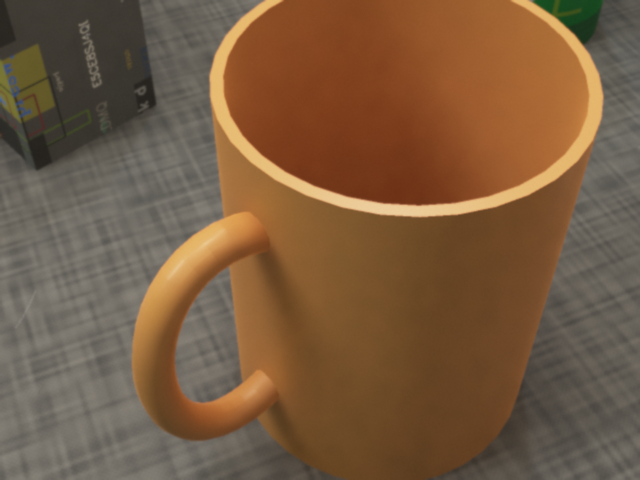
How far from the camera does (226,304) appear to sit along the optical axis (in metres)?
0.311

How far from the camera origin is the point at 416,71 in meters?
0.262

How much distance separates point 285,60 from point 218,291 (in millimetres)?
99

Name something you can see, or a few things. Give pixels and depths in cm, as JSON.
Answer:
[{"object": "mug", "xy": [368, 284], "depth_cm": 19.9}]

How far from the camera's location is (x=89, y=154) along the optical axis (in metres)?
0.360

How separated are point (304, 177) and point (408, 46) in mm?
53

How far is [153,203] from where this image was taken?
1.124ft

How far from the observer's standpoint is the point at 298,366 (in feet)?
0.771

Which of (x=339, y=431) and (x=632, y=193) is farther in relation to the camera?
(x=632, y=193)

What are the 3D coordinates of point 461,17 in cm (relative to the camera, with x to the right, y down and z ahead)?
(3.8, -6.0, 24.5)

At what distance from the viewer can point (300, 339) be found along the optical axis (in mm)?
225

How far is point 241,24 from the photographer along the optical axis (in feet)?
0.738

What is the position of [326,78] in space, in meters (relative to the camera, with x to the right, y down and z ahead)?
(0.002, -0.046, 0.260)

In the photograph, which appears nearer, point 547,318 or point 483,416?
point 483,416

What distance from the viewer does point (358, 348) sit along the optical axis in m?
0.218

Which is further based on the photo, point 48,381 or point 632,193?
point 632,193

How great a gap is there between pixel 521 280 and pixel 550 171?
0.103ft

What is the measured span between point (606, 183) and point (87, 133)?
0.665 feet
